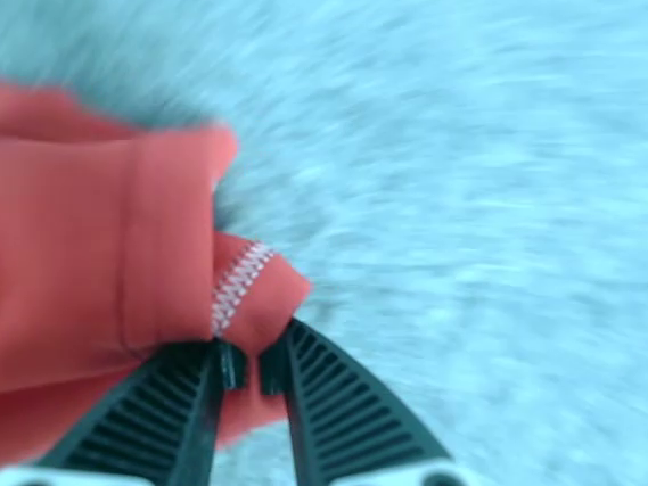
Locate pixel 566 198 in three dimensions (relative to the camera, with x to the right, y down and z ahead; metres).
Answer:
(0.083, -0.015, 0.180)

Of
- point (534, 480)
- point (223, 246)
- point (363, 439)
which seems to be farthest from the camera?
point (534, 480)

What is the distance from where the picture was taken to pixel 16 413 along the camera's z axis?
14.5 cm

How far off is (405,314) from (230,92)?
105mm

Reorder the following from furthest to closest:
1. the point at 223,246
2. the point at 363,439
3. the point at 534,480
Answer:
the point at 534,480
the point at 223,246
the point at 363,439

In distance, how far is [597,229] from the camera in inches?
7.05

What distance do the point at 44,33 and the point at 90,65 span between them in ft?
0.085

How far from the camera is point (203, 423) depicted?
100 mm

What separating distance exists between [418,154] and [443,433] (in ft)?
0.312

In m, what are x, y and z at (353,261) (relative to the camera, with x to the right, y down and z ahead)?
(0.010, 0.006, 0.183)

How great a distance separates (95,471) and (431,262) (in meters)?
0.129

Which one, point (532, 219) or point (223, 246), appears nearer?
point (223, 246)

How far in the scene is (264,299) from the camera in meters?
0.131

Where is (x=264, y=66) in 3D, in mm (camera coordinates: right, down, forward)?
(-23, -67, 194)

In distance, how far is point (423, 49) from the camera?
0.188 meters

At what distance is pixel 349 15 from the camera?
0.191 meters

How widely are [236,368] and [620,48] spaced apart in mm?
170

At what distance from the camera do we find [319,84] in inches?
7.49

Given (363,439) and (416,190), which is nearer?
(363,439)

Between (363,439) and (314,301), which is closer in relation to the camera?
(363,439)

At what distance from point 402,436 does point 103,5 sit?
0.204 metres

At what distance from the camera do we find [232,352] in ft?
0.398

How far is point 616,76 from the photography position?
7.20 inches
